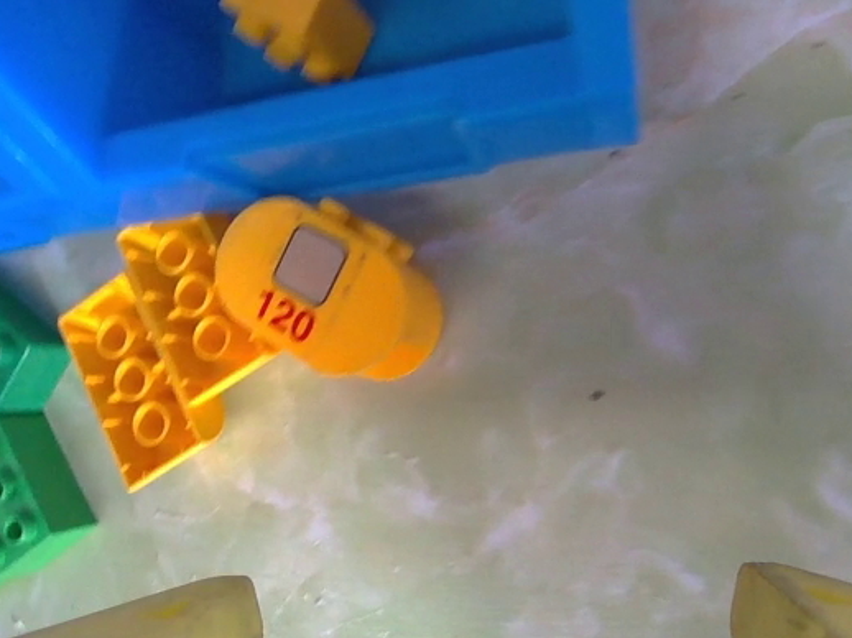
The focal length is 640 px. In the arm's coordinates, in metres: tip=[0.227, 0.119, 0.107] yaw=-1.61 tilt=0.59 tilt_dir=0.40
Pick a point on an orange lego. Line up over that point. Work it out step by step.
Orange lego: pixel (290, 4)
Spot straight below the gripper: (585, 505)
Error right in the image ≈ -0.075 m
Error up in the image ≈ 0.146 m
Image right, in the arm's axes = (cos(yaw), sin(yaw)) = (cos(-1.61), sin(-1.61)) = (-0.039, -0.999)
Image up, in the arm's axes = (-sin(yaw), cos(yaw)) = (0.999, -0.039)
Move = error right · image right + error up · image up = -0.075 · (-0.039, -0.999) + 0.146 · (0.999, -0.039) = (0.149, 0.069) m
Goal = tip + move = (0.227, 0.119) + (0.149, 0.069) = (0.376, 0.188) m
Length of the move = √(0.149² + 0.069²) = 0.164 m
Lined up before moving (within 0.02 m)? 0.164 ≥ 0.02, so no
